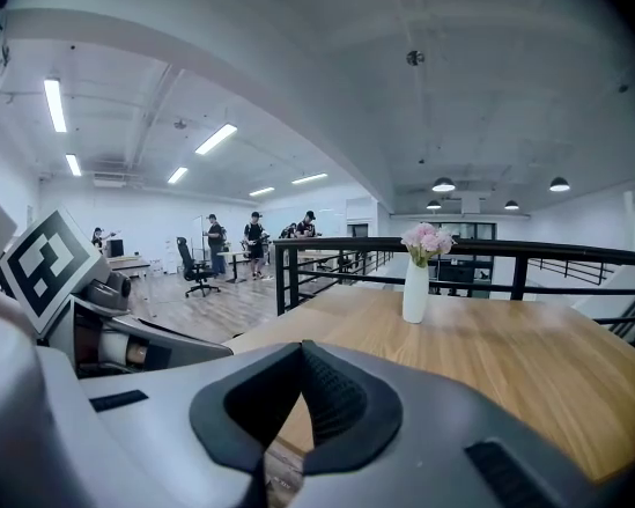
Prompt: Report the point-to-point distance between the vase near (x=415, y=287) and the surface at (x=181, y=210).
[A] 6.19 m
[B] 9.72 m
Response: A

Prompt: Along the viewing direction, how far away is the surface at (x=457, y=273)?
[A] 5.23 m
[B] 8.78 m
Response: A

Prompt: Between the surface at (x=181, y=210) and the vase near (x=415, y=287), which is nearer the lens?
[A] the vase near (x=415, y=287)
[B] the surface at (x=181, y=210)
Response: A

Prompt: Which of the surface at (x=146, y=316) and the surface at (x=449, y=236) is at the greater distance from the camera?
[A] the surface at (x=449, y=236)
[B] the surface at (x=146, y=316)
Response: B

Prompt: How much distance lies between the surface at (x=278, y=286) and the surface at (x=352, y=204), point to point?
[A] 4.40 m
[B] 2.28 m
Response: A

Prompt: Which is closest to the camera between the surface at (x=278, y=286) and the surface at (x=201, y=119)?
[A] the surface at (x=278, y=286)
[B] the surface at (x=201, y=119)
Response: A

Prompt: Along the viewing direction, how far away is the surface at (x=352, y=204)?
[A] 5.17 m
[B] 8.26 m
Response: A

